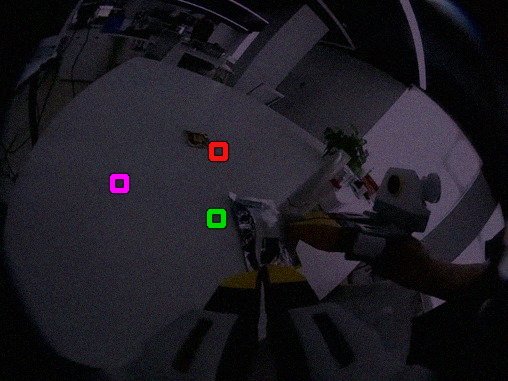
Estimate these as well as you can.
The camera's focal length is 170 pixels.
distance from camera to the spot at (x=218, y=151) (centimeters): 37.7
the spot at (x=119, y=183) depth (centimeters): 17.8
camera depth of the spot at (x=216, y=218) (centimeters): 25.4
